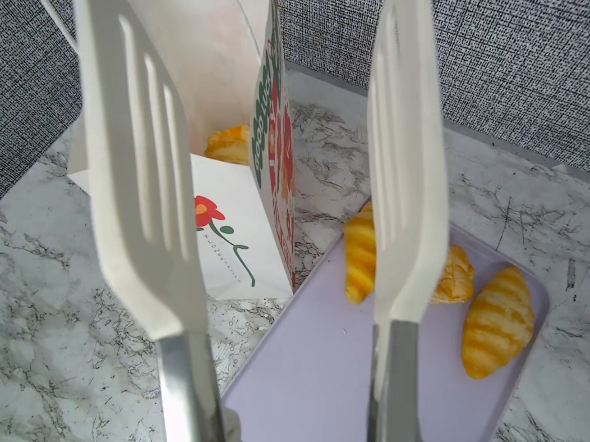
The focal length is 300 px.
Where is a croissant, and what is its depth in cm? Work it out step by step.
Position in the image: (500, 318)
Edges: (462, 357), (529, 292)
Size in the image = sqrt((529 - 462)^2 + (357 - 292)^2) = 93 px
Physical size ≈ 10.9 cm
Distance = focal length * physical size / size in the image = 300 * 10.9 / 93 = 35.2 cm
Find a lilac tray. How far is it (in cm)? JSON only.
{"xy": [298, 394], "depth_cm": 36.9}
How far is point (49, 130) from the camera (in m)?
0.583
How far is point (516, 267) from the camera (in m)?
0.390
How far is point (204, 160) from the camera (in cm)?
16.9
